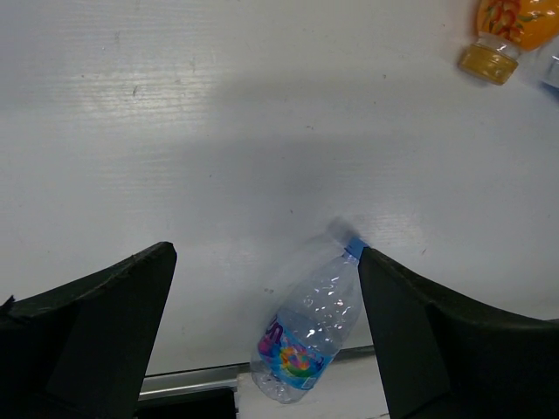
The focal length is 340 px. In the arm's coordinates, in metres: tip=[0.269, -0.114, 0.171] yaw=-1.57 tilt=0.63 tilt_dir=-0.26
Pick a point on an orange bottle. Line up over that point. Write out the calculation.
Orange bottle: pixel (513, 26)
Going straight down, the gripper lands at: (240, 183)
Offset right in the image ≈ 0.199 m
Offset up in the image ≈ 0.122 m
Image right, in the arm's axes = (cos(yaw), sin(yaw)) = (cos(-1.57), sin(-1.57)) = (0.001, -1.000)
Image up, in the arm's axes = (-sin(yaw), cos(yaw)) = (1.000, 0.001)
Move = offset right × image right + offset up × image up = 0.199 × (0.001, -1.000) + 0.122 × (1.000, 0.001) = (0.122, -0.199) m
Goal = tip + move = (0.269, -0.114) + (0.122, -0.199) = (0.391, -0.313) m
Distance to move = √(0.122² + (-0.199)²) = 0.233 m
Lined up to begin with (within 0.02 m)? 0.233 ≥ 0.02, so no
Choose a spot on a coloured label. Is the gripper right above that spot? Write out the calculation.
Coloured label: pixel (293, 362)
Going straight down, the gripper lands at: (240, 183)
Offset right in the image ≈ 0.037 m
Offset up in the image ≈ -0.144 m
Image right, in the arm's axes = (cos(yaw), sin(yaw)) = (cos(-1.57), sin(-1.57)) = (0.001, -1.000)
Image up, in the arm's axes = (-sin(yaw), cos(yaw)) = (1.000, 0.001)
Move = offset right × image right + offset up × image up = 0.037 × (0.001, -1.000) + (-0.144) × (1.000, 0.001) = (-0.144, -0.037) m
Goal = tip + move = (0.269, -0.114) + (-0.144, -0.037) = (0.125, -0.151) m
Distance to move = √((-0.144)² + (-0.037)²) = 0.149 m
Lined up (within 0.02 m)? 0.149 ≥ 0.02, so no
